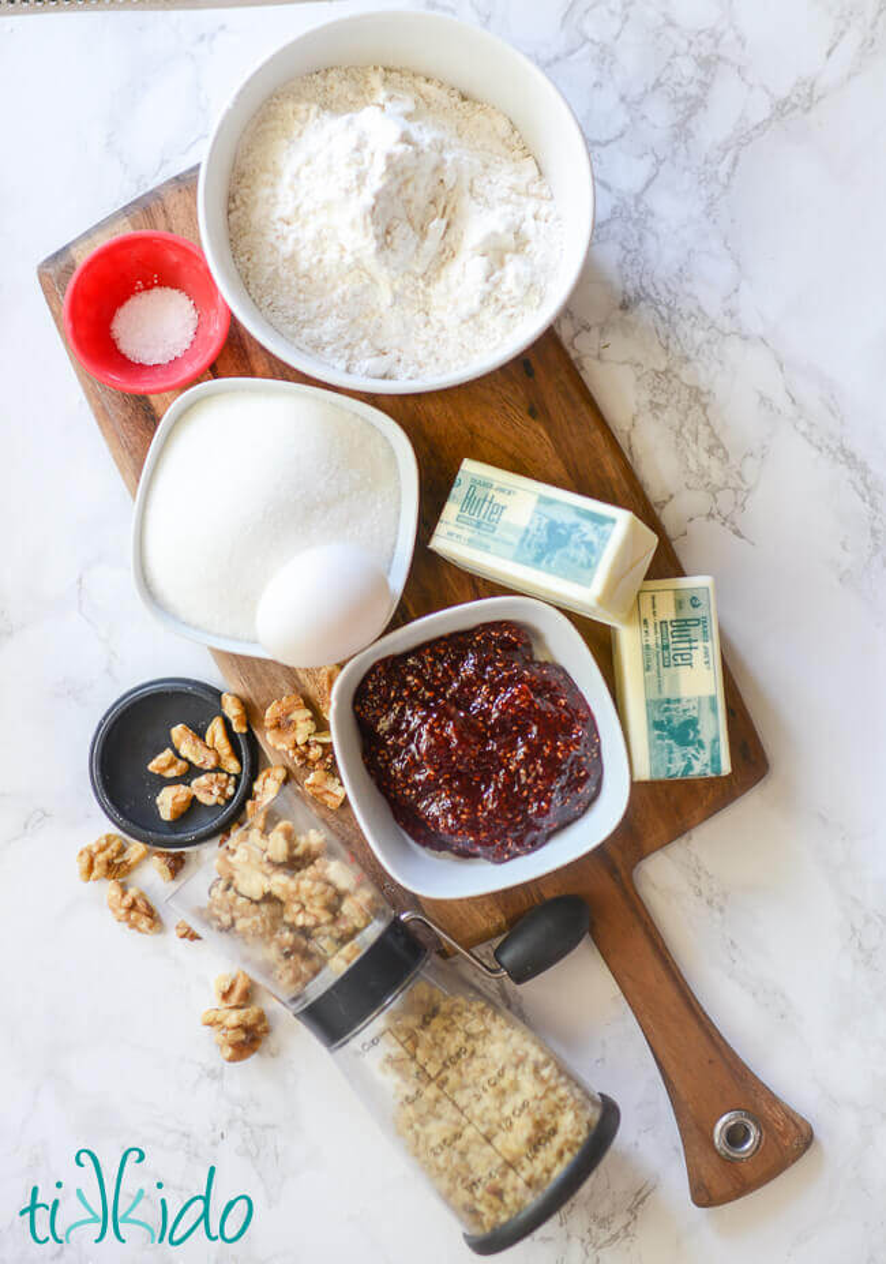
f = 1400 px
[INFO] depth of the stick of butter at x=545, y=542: 54.0 centimeters
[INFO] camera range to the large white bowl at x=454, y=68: 54.4 centimeters
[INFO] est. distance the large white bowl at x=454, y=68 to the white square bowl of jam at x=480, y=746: 26.4 centimeters
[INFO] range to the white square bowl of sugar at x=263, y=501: 53.0 centimeters
